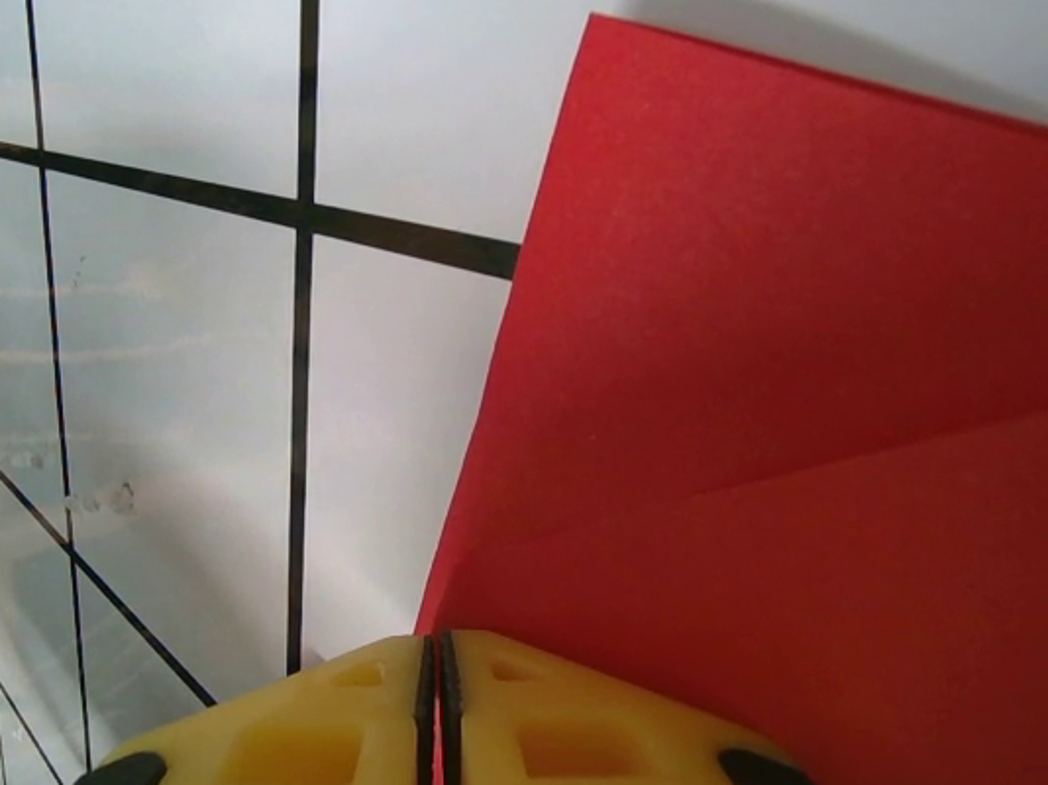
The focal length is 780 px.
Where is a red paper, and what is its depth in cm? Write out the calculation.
Position in the image: (758, 477)
Edge pixels: (738, 718), (899, 93)
Apparent size = √((899 - 738)² + (718 - 93)²) = 645 px
True size ≈ 5.2 cm
Distance from the camera = focal length · true size / apparent size = 780 · 5.2 / 645 = 6.3 cm
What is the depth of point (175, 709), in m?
0.170
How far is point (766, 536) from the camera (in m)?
0.064
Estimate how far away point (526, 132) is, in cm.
7.7
